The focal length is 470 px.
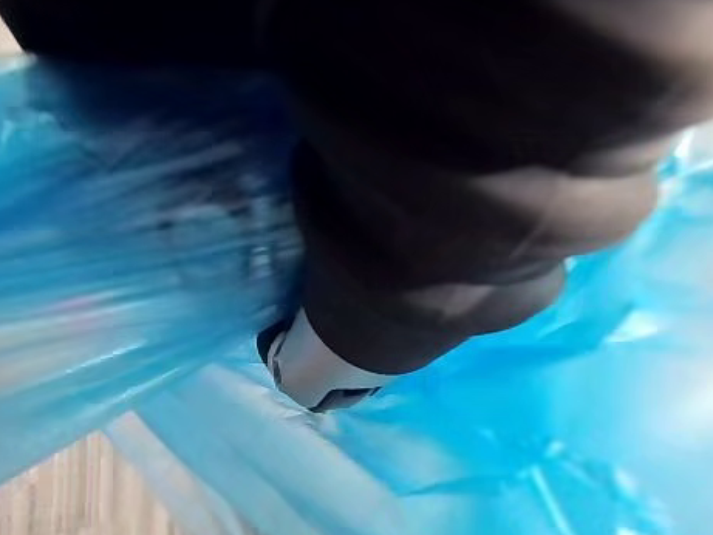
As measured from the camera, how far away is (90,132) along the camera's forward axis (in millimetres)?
76

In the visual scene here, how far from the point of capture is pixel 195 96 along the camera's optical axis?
76mm

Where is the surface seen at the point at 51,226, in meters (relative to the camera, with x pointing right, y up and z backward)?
(-0.053, 0.007, -0.078)

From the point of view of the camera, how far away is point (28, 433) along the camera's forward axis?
86 mm

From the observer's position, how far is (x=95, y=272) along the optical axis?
0.083 metres

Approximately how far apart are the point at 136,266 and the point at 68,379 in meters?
0.027

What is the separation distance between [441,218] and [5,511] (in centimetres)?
101.9

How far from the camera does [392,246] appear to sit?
6.9 centimetres

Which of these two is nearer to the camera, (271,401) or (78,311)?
(78,311)

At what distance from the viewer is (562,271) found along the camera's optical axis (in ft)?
0.261

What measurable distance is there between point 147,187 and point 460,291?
0.186 feet

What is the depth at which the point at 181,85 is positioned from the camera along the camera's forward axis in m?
0.074

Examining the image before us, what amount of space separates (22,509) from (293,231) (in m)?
1.004

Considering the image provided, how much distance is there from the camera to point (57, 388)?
8.6cm

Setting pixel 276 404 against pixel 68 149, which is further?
pixel 276 404

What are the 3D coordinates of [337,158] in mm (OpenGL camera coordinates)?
(-3, 14, -63)
